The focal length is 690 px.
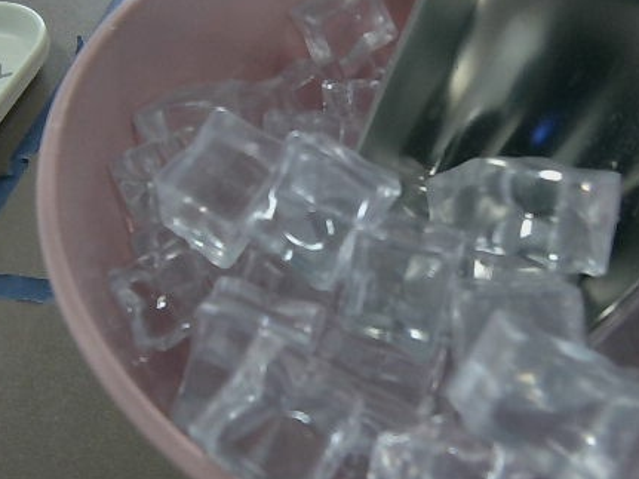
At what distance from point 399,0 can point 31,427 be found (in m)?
0.18

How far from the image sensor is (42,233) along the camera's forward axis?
0.446 ft

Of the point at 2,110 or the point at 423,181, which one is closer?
the point at 423,181

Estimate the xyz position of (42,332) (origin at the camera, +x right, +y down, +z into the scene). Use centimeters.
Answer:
(-9.2, 3.1, 23.6)

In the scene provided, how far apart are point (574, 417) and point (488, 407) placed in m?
0.01

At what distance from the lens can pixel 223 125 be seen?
147 mm

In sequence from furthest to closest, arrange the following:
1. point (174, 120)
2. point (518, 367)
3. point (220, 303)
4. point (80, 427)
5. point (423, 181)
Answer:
point (80, 427) > point (174, 120) > point (423, 181) > point (220, 303) > point (518, 367)

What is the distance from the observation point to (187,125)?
0.19 metres

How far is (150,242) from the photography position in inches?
6.78

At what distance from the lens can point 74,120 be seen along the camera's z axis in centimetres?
16.3

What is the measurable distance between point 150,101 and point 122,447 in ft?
0.33

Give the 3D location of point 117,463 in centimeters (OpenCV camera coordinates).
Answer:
(-5.8, 6.5, 20.6)

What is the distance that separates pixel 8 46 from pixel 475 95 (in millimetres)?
256

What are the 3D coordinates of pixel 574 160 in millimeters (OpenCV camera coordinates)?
(59, -18, 157)

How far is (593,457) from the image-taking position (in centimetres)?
10.1

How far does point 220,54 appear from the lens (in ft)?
0.67

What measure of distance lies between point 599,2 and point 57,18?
0.934 feet

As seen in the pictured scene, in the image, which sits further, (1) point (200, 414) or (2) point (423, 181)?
(2) point (423, 181)

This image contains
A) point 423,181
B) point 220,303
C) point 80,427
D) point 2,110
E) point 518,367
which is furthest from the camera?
point 2,110

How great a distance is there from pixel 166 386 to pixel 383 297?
2.04 inches

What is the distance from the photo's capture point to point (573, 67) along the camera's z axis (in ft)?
0.50

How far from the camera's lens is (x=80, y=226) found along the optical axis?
6.03 inches

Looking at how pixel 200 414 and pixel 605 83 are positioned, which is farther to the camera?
pixel 605 83
